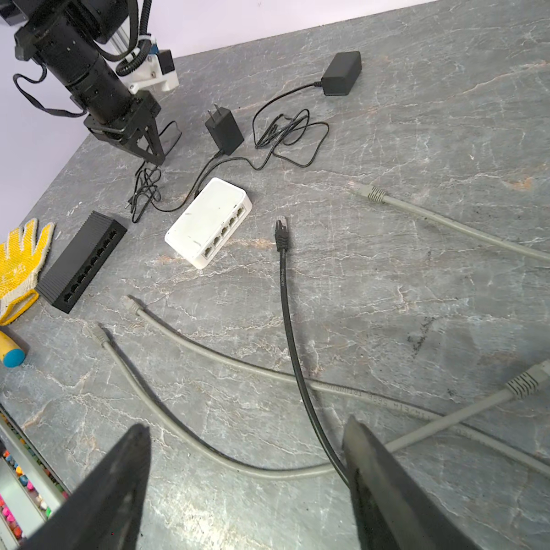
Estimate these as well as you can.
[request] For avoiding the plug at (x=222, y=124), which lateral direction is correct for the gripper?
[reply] right
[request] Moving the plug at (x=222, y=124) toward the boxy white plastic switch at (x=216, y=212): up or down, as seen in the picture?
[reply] down
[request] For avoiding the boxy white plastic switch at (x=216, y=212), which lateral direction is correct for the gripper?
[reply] right
